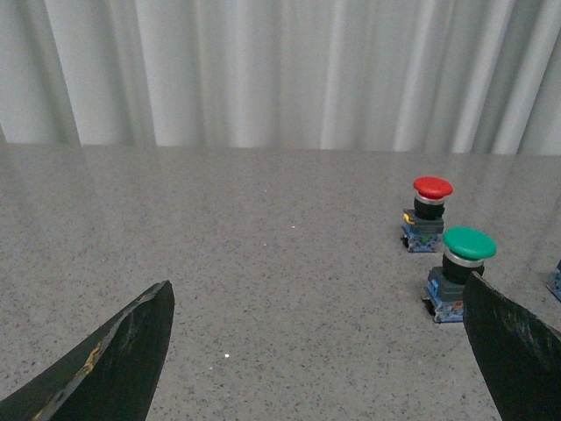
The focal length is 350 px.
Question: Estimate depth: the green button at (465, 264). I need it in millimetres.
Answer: About 262 millimetres from the camera.

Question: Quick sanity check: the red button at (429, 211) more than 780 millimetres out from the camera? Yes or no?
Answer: no

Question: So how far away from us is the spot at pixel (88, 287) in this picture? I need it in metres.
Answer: Around 0.325 metres.

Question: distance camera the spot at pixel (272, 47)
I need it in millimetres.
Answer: Depth: 609 millimetres.

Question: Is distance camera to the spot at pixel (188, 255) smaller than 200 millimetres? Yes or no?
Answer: no

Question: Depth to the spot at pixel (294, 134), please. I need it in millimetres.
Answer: 683 millimetres, roughly.

